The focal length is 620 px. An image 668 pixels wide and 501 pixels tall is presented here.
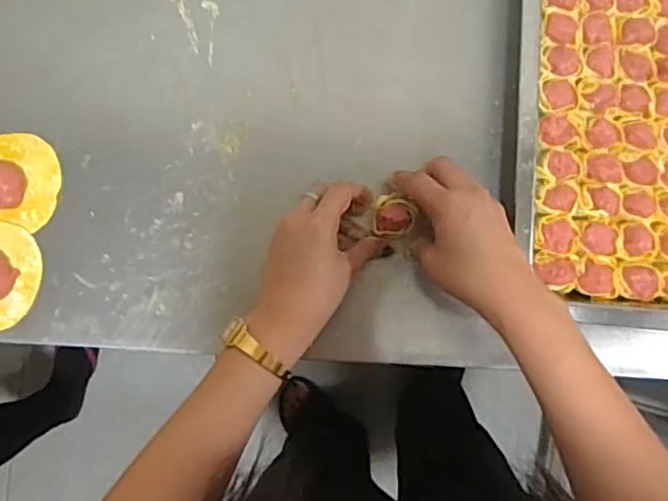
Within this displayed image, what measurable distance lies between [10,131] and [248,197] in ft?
0.70

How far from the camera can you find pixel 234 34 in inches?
20.47

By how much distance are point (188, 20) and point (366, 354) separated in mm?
320

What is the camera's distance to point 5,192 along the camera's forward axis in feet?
1.63

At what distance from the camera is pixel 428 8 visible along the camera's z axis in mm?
522

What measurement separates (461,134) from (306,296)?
20.0cm

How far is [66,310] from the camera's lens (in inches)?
19.88

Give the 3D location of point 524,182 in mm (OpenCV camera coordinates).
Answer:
(142, -54, 474)

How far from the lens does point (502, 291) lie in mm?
410

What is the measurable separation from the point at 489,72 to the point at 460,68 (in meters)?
0.03

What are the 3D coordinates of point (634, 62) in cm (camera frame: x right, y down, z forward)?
(24.0, -15.3, 49.6)

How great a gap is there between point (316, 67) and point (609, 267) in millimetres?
281

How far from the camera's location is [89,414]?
4.188ft

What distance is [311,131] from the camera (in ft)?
1.71

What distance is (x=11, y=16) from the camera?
0.52m

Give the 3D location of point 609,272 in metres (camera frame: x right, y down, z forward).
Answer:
(0.206, 0.013, 0.485)

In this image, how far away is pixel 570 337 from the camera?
39.5 centimetres

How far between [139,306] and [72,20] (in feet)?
0.84
